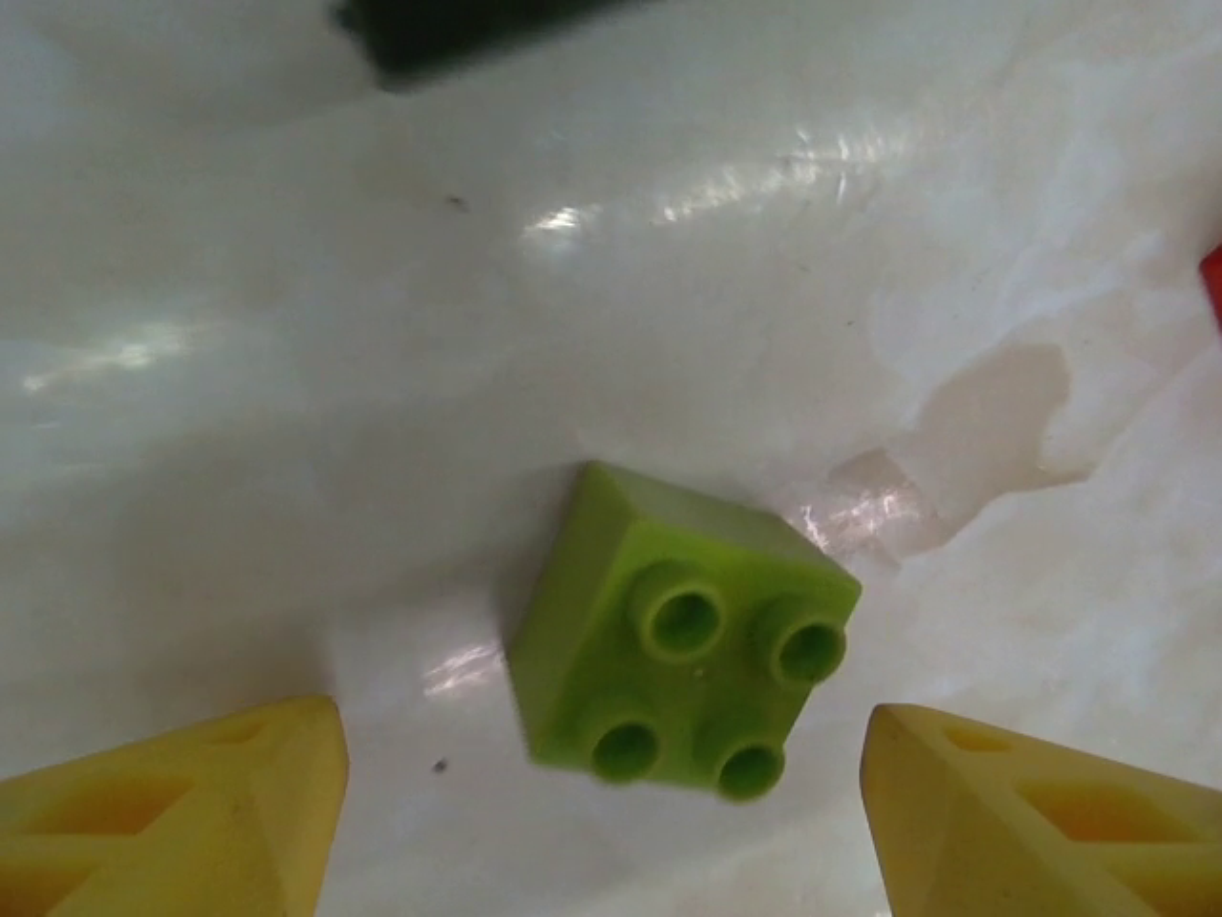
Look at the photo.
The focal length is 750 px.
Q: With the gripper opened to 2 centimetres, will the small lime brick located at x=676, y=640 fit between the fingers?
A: no
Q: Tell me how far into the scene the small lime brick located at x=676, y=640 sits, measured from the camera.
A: 80 millimetres
